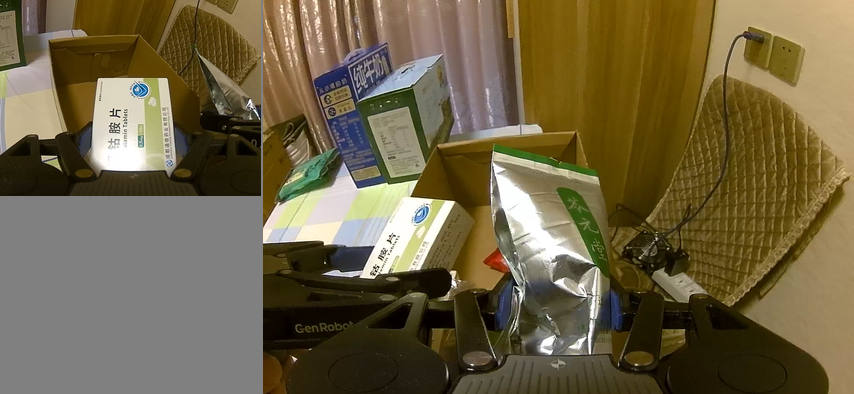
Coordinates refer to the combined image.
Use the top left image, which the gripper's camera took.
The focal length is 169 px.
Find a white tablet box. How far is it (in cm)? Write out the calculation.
Location: (132, 123)
Opposite edges: (92, 126), (173, 126)
Size in pixels = 173 - 92 = 81 px
Real size ≈ 6.9 cm
Depth = focal length · real size / size in pixels = 169 · 6.9 / 81 = 14.4 cm
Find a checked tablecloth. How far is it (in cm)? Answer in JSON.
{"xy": [11, 111], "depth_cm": 29.2}
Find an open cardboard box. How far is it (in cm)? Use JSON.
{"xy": [180, 84], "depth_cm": 30.8}
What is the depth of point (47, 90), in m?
0.37
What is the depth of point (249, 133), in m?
0.10
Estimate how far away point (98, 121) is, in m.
0.14
